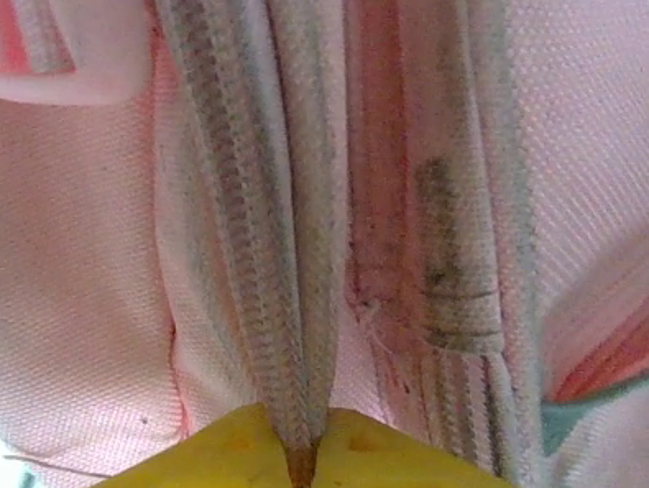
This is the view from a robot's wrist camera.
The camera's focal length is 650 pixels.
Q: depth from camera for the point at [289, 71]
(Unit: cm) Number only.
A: 7.6
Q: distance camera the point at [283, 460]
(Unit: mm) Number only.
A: 76
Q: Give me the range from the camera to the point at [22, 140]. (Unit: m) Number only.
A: 0.097
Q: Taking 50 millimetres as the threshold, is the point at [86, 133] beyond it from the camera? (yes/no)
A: Yes
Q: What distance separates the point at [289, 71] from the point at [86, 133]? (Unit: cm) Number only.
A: 3.8
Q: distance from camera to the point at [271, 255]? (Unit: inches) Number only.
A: 3.2
